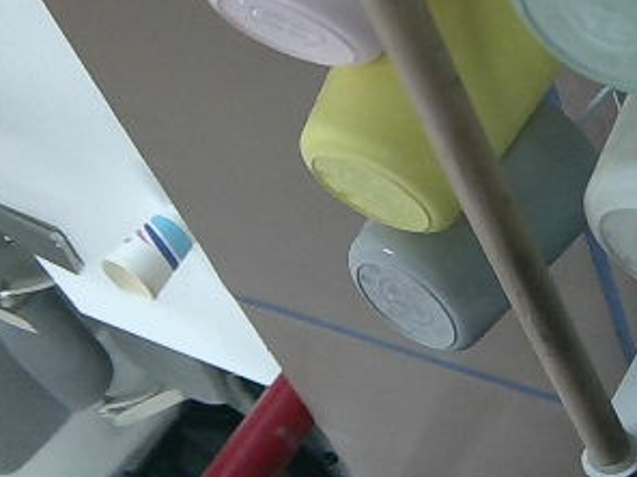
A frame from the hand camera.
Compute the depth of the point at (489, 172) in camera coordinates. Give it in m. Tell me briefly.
0.251 m, roughly.
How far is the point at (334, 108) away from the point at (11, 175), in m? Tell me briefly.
1.117 m
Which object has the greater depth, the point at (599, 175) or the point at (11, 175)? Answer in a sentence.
The point at (11, 175), it's more distant.
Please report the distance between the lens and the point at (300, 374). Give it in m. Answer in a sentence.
I'd say 0.953 m.
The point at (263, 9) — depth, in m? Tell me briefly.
Estimated at 0.277 m.
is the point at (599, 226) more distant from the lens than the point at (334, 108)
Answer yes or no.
no
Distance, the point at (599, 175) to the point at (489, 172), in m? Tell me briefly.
Around 0.029 m.
